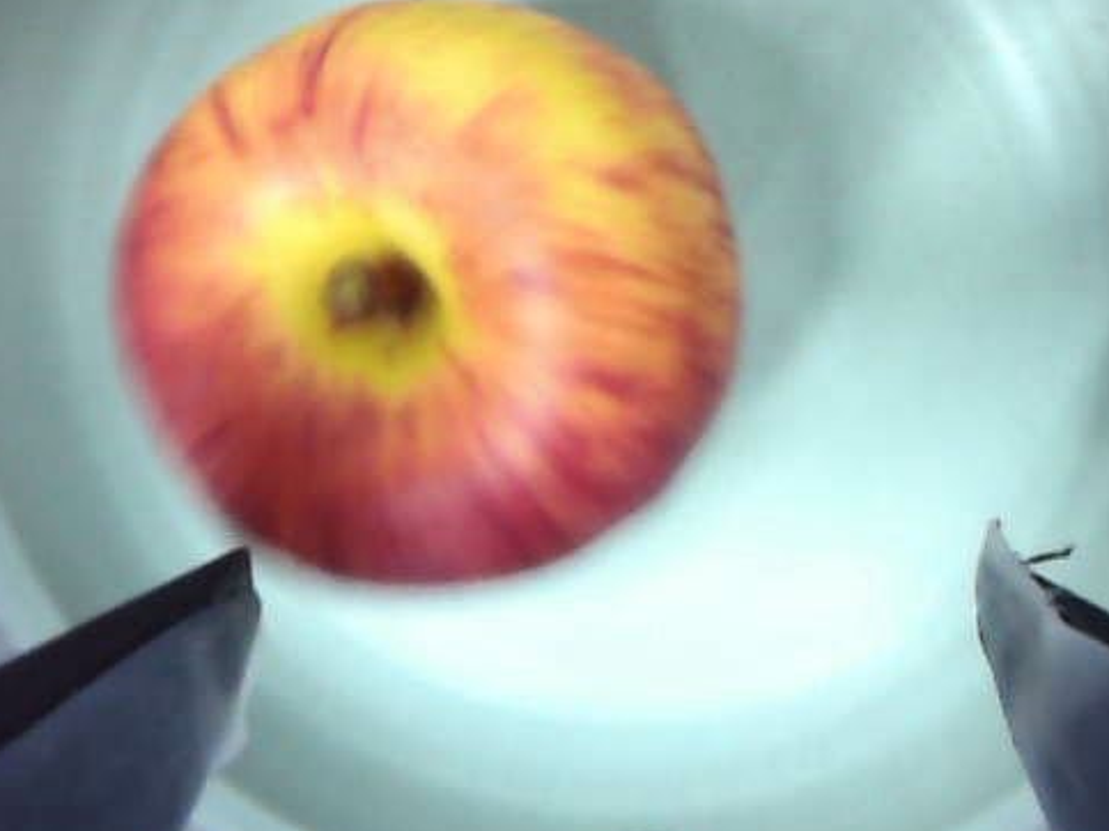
(1) What width must the gripper clear to close on the apple, in millimetres?
Solution: approximately 66 mm
(2) How much distance lies between the apple @ (x=430, y=255) and the plate @ (x=986, y=67), point to point, in millimetres?
Solution: approximately 92 mm
(3) I need to know which is nearer the camera, the plate or the apple.
Solution: the apple
